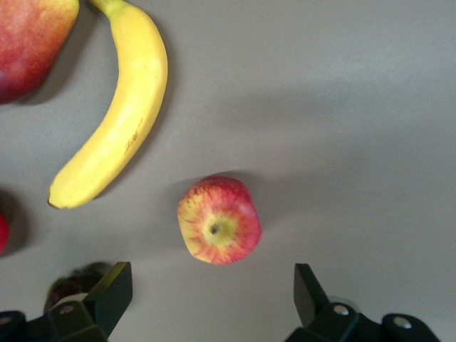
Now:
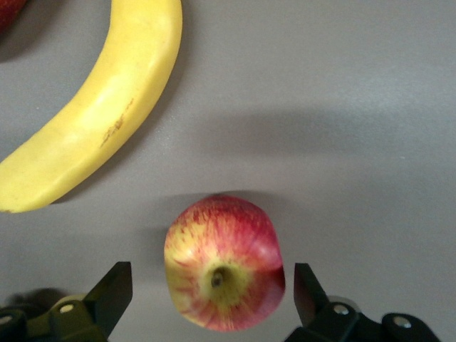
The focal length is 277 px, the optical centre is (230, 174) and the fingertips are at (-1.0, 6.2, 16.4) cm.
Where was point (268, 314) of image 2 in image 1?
[252, 249]
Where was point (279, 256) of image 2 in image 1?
[254, 209]
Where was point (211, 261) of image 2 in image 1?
[209, 217]
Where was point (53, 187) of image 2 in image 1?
[95, 185]
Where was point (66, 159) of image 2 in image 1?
[102, 165]
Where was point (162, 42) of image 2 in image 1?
[156, 77]
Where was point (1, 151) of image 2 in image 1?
[49, 167]
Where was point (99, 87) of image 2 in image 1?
[118, 113]
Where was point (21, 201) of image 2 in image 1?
[74, 199]
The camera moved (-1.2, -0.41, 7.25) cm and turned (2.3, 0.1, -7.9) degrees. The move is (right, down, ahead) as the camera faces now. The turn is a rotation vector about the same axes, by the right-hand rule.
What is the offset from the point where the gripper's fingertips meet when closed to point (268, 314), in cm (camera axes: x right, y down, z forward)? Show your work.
In image 1: (252, 249)
Lens distortion: small
With the camera's turn undone = (252, 249) rotated by (-2.3, -0.1, 7.9) degrees = (240, 263)
Disparity in y = 263 - 314 = -51 px
Pixels from centre = 263 - 174 = 89 px
Depth = (focal length · move down - pixels from centre · move ahead) / disparity = (277 · (-0.41) - 89 · 7.25) / (-51) = (-113.57 - 645.25) / (-51) = -758.82 / (-51) = 14.9 cm
Right of the camera = (x - centre x) · depth / focal length = (268 - 230) · 14.9 / 277 = 2.0 cm
Down from the camera = (y - centre y) · depth / focal length = (314 - 174) · 14.9 / 277 = 7.5 cm
From the fingertips = (right, down, depth) - fingertips = (2.0, 7.5, 14.9) - (-1.0, 6.2, 16.4) = (3.0, 1.3, -1.5) cm
Would closing now pinch that exact spot? maybe
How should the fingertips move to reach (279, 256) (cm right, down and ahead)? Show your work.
In image 1: (254, 209)
Lens distortion: small
With the camera's turn undone = (254, 209) rotated by (-2.3, -0.1, 7.9) degrees = (248, 223)
Disparity in y = 223 - 256 = -33 px
Pixels from centre = 223 - 174 = 49 px
Depth = (focal length · move down - pixels from centre · move ahead) / disparity = (277 · (-0.41) - 49 · 7.25) / (-33) = (-113.57 - 355.25) / (-33) = -468.82 / (-33) = 14.2 cm
Right of the camera = (x - centre x) · depth / focal length = (279 - 230) · 14.2 / 277 = 2.5 cm
Down from the camera = (y - centre y) · depth / focal length = (256 - 174) · 14.2 / 277 = 4.2 cm
From the fingertips = (right, down, depth) - fingertips = (2.5, 4.2, 14.2) - (-1.0, 6.2, 16.4) = (3.5, -2.0, -2.2) cm
Would closing now pinch that exact spot? no
